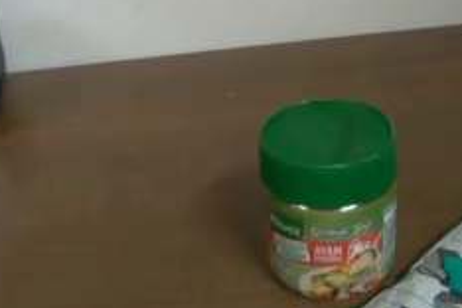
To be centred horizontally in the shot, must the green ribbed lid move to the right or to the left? Left
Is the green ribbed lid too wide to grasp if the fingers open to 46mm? Yes
